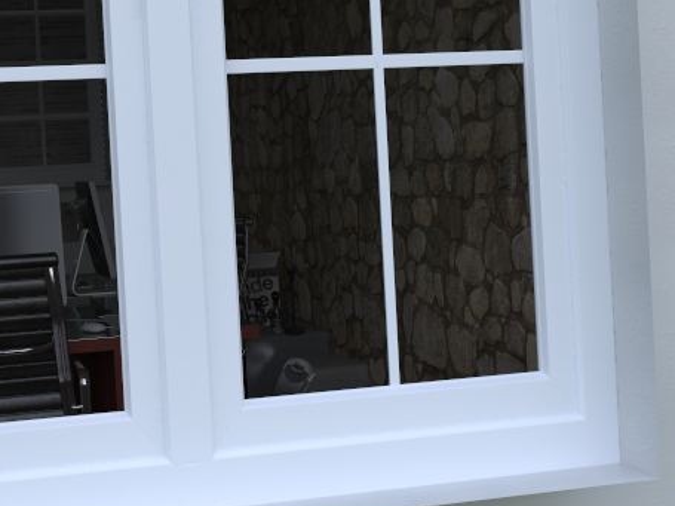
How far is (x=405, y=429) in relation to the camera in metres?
2.26

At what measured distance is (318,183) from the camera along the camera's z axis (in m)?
6.19

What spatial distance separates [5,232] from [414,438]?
7.96 ft

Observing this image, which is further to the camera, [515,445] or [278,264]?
[278,264]

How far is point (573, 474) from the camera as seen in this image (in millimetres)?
2303

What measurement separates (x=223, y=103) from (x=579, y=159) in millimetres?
639

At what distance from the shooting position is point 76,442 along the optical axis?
2.08 meters

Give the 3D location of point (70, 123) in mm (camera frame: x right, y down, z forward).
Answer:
(-1636, -790, 7928)

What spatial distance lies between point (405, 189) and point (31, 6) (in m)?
3.64

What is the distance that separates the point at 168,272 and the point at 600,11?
88 cm

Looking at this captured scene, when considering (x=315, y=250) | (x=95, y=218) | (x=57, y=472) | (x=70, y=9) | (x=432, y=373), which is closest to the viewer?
(x=57, y=472)

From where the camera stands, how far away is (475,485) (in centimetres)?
224

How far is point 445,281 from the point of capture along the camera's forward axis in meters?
4.80

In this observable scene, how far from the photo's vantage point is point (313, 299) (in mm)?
6390

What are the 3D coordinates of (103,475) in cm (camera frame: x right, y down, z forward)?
(-37, 35, 209)

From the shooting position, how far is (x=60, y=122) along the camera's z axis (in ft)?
25.9

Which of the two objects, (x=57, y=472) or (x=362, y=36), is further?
(x=362, y=36)

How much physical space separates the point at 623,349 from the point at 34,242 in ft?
8.23

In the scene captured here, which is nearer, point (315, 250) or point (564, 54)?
point (564, 54)

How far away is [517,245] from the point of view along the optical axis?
4.22 m

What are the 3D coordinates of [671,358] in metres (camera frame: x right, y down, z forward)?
(0.63, 0.20, 2.55)

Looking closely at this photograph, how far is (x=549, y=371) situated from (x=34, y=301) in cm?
187

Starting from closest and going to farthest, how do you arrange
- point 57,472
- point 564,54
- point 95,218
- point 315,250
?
point 57,472
point 564,54
point 95,218
point 315,250
